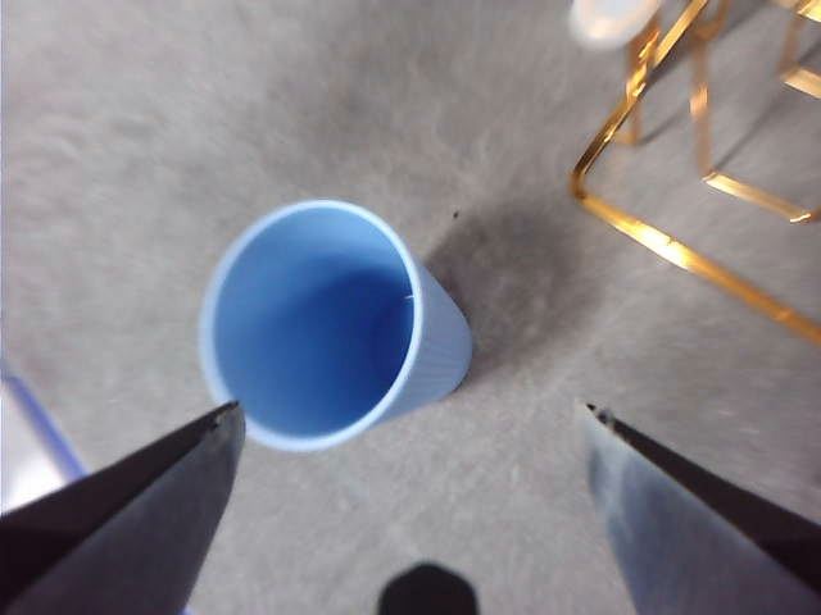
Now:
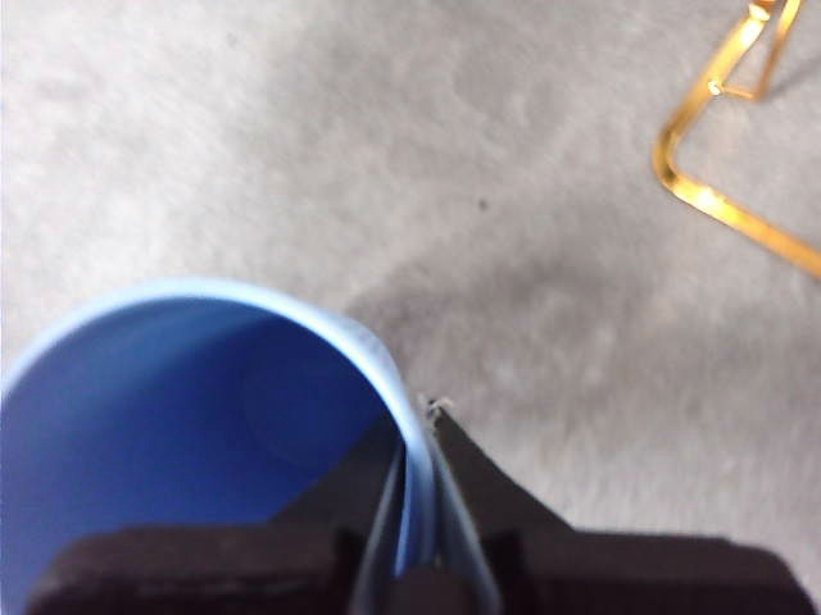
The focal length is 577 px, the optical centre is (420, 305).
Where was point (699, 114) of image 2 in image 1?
[598, 154]
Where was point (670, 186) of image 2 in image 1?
[581, 201]
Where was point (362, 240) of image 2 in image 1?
hidden
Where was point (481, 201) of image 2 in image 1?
[455, 212]
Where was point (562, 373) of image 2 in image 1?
[510, 330]
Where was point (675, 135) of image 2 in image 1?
[584, 168]
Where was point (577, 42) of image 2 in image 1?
[521, 104]
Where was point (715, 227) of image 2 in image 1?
[610, 229]
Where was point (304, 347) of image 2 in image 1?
[330, 310]
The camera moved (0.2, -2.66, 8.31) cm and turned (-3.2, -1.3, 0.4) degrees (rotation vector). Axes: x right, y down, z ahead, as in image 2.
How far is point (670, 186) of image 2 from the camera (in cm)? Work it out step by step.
In image 1: (581, 201)
Lens distortion: small
Without the rotation = (581, 201) rotated by (3.2, 1.3, -0.4) degrees = (596, 165)
Shift in x = 596 − 670 = -74 px
Pixels from centre = 596 − 420 = 176 px
Depth = (focal length × move right − pixels from centre × move ahead) ÷ shift = (577 × 0.2 − 176 × 8.31) ÷ (-74) = (115.4 − 1462.56) ÷ (-74) = -1347.16 ÷ (-74) = 18.2 cm
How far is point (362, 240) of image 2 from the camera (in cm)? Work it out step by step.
In image 1: hidden, so can't triangulate
Estimated depth ≈ 22.6 cm
